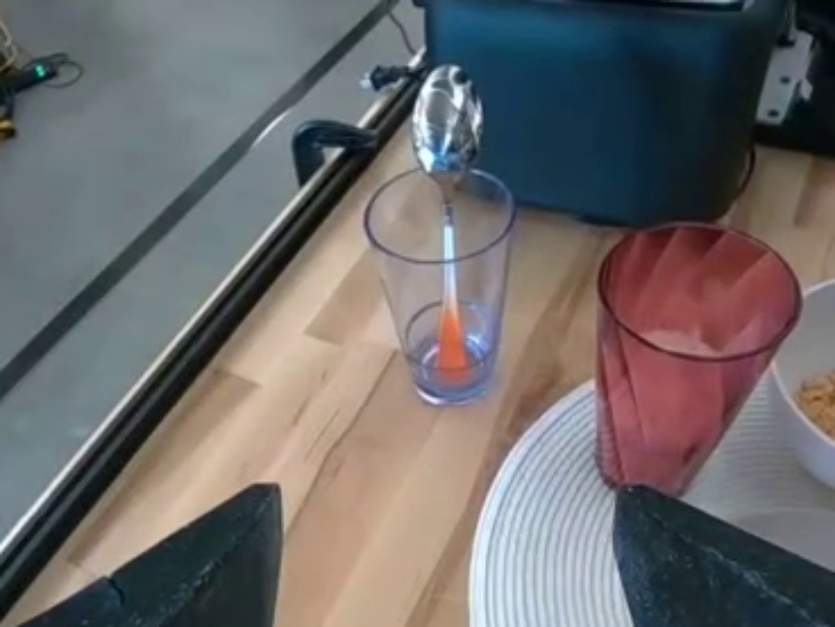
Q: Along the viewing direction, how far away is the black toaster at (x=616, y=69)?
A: Around 48.7 cm.
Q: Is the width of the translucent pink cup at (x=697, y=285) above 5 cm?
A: Yes
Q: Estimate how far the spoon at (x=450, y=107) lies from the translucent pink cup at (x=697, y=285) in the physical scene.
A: That's roughly 17.5 cm.
